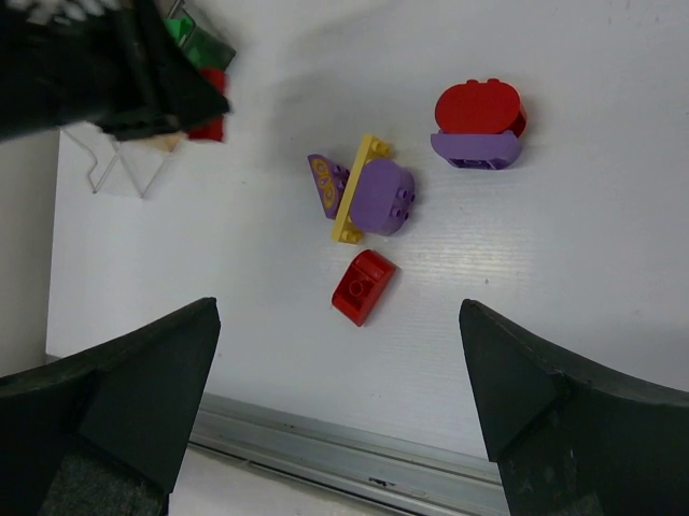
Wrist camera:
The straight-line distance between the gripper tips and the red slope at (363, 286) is 8.4 in.
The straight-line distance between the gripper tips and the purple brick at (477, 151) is 8.3 in.
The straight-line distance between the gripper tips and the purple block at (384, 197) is 8.3 in.
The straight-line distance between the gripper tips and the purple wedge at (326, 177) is 9.6 in.
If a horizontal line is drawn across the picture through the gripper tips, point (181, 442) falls below it.
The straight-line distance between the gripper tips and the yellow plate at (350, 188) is 8.9 in.
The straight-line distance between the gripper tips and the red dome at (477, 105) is 9.0 in.
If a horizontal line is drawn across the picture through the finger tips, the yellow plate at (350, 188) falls above it.
